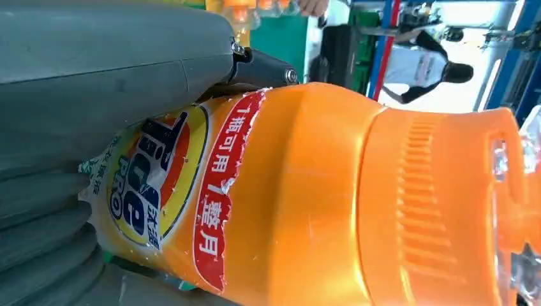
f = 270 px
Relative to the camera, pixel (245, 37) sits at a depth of 19.4 inches.
